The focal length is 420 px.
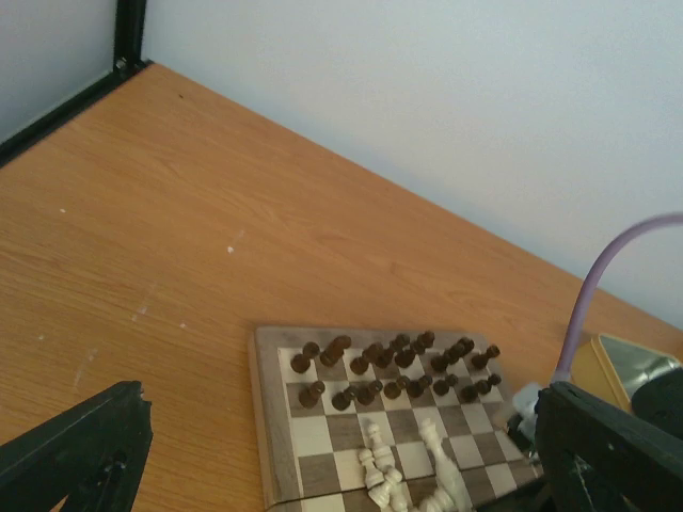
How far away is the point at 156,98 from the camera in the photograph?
56.1 cm

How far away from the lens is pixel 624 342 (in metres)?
0.583

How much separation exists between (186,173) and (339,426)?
0.336 metres

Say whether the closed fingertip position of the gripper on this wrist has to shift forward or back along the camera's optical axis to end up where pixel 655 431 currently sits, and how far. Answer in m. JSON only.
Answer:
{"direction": "back", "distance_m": 0.028}

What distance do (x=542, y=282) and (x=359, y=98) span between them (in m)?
0.430

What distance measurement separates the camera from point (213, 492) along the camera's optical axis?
0.986ft

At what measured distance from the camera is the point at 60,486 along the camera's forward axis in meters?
0.067

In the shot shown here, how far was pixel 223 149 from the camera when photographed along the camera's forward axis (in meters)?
0.554

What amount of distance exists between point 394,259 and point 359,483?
304 millimetres

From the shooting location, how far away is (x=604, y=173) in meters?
0.653

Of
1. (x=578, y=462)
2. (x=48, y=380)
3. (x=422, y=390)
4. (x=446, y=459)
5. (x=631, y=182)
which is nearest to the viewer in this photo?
(x=578, y=462)

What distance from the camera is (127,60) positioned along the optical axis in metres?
0.626

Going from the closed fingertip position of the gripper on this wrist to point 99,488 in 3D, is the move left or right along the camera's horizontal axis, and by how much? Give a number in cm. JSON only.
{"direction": "left", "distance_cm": 4.7}

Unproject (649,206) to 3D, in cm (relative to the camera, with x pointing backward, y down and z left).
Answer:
(-68.0, -8.4, -51.3)

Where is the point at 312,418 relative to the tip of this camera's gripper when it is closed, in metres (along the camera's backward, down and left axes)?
(-0.248, 0.098, 0.023)

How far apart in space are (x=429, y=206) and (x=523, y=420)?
0.475 meters

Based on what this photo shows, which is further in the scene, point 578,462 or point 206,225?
point 206,225

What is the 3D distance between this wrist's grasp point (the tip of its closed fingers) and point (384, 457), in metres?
0.271

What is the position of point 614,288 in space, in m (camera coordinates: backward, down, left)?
(-0.809, 0.061, -0.540)

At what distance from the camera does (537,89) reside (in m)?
0.584

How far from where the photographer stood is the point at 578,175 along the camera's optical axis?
66.2cm

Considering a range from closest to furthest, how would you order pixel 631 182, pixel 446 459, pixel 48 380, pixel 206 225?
1. pixel 48 380
2. pixel 446 459
3. pixel 206 225
4. pixel 631 182

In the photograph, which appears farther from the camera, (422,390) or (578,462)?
(422,390)

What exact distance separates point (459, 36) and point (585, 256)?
0.469 m

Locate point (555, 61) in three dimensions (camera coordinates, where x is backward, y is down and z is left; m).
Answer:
(-0.556, -0.264, -0.293)

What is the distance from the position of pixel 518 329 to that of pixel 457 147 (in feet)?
0.962

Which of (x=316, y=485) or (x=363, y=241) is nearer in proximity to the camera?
(x=316, y=485)
